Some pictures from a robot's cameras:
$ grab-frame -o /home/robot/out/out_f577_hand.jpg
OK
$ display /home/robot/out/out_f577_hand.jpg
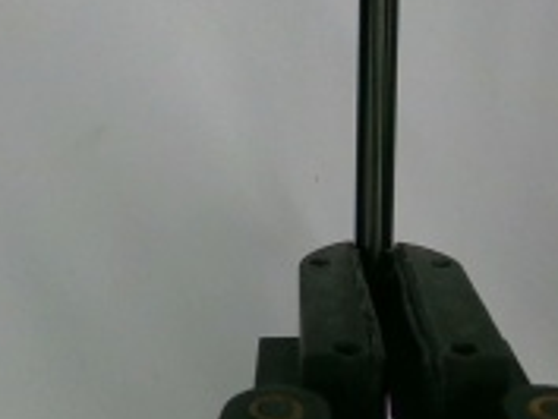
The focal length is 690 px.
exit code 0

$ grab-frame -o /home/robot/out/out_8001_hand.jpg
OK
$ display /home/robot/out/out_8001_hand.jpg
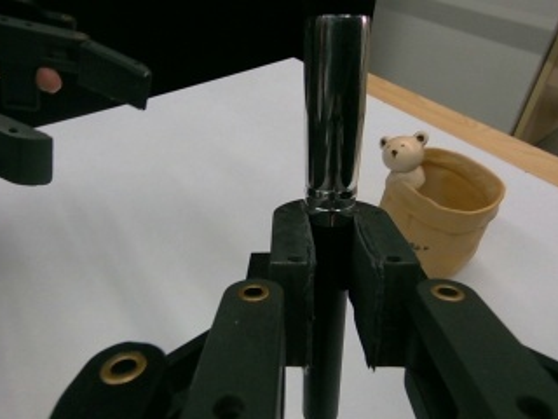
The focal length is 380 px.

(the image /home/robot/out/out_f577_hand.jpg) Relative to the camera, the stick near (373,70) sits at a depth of 3.3 inches.
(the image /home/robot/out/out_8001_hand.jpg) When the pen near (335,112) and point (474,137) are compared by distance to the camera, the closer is the pen near (335,112).
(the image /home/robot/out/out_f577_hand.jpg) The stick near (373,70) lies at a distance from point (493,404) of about 1.6 inches.
